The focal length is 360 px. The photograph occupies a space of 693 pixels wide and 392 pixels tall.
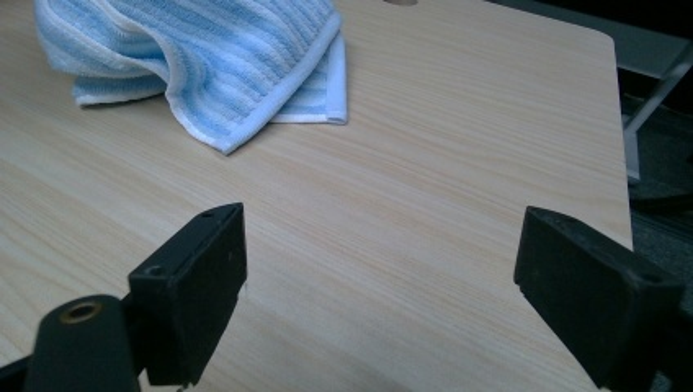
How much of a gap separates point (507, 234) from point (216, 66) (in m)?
0.198

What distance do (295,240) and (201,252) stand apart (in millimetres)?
100

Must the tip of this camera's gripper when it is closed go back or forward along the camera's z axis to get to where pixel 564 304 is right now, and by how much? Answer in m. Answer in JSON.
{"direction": "back", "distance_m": 0.033}

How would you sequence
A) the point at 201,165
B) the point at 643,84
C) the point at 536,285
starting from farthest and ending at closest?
the point at 643,84 → the point at 201,165 → the point at 536,285

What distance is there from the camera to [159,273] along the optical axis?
0.065 metres

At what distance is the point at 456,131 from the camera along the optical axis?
250 millimetres

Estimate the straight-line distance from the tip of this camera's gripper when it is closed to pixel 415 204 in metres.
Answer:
0.089

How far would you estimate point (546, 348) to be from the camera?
0.146 meters

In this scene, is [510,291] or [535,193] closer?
[510,291]

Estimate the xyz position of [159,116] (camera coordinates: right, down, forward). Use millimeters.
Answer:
(-119, -50, 226)

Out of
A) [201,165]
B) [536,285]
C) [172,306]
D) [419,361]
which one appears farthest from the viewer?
[201,165]

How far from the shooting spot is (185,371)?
6.8 centimetres

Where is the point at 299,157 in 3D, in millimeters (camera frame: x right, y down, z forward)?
(-28, -23, 214)

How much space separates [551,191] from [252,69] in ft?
0.654

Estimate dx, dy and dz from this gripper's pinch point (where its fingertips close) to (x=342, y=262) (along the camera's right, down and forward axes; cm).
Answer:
(-1.0, 2.5, 5.4)

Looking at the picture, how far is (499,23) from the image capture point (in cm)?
40.9

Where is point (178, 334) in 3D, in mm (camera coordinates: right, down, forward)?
(-31, 26, 66)

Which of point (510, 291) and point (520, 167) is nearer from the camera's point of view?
point (510, 291)

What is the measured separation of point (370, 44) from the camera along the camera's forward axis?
333 millimetres

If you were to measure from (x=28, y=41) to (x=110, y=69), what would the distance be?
0.462 ft

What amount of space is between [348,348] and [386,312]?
0.022 metres

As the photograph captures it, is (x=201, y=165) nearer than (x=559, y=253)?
No

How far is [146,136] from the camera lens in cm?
21.2

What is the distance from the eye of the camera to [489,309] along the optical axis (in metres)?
0.156

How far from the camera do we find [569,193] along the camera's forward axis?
0.216 meters

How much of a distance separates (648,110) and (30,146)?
212.2 centimetres

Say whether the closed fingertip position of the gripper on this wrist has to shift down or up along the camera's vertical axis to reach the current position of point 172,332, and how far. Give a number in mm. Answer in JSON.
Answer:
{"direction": "down", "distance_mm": 19}
